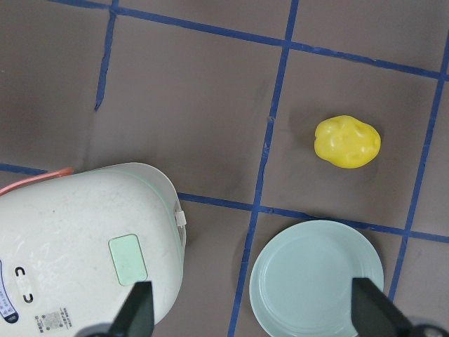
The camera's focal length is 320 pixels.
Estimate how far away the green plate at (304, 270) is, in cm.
48.4
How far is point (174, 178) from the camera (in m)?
0.47
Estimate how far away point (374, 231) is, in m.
0.50
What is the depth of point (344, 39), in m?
0.47
